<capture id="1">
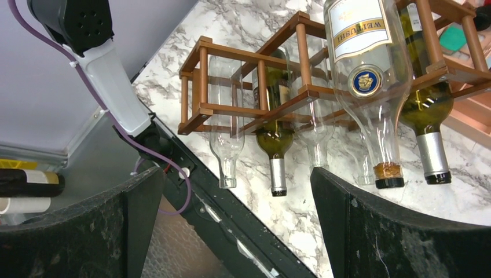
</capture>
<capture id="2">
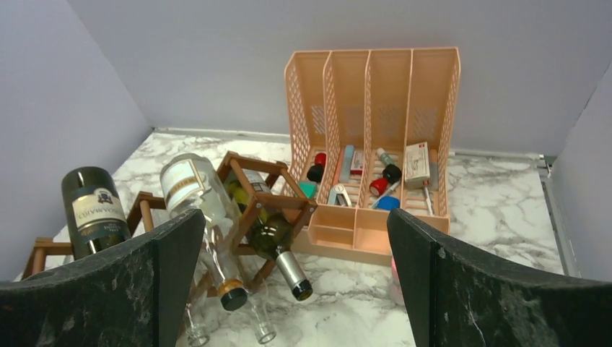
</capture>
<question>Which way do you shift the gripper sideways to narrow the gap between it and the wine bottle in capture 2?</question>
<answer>left</answer>
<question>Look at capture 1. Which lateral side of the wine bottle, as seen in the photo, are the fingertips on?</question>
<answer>left</answer>
